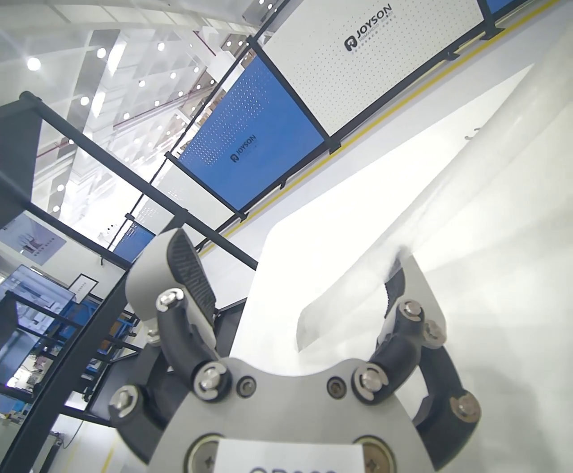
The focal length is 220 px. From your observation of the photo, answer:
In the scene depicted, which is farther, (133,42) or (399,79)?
(133,42)

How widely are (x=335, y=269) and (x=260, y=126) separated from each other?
86.49 inches

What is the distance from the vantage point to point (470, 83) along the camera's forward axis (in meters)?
1.264

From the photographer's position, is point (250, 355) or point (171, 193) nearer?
point (250, 355)

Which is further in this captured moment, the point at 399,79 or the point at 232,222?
the point at 232,222

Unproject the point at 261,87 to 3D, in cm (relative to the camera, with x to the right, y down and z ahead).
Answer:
(-27.3, -132.6, 185.5)

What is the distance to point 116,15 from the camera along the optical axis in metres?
2.949

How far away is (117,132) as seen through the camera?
156.10 inches

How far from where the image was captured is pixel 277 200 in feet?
7.892

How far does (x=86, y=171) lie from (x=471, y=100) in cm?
527.0

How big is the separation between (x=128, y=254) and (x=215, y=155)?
2.241m

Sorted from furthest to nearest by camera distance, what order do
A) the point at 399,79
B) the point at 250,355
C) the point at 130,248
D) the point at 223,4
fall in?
the point at 223,4
the point at 130,248
the point at 399,79
the point at 250,355

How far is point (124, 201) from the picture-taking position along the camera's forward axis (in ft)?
11.850

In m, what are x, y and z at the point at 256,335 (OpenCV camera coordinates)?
(-0.043, 0.120, 0.256)

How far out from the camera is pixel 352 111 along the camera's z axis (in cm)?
194.1

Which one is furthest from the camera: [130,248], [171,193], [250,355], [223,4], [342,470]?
[223,4]

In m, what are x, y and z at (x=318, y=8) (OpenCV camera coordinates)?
(0.192, -1.689, 1.470)

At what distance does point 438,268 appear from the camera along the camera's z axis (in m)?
0.157

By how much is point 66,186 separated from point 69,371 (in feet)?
15.868

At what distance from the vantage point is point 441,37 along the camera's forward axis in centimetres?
150.2

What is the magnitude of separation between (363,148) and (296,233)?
5.504 feet

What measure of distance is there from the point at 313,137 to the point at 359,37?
0.842 metres

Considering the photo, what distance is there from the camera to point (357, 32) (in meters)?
1.546
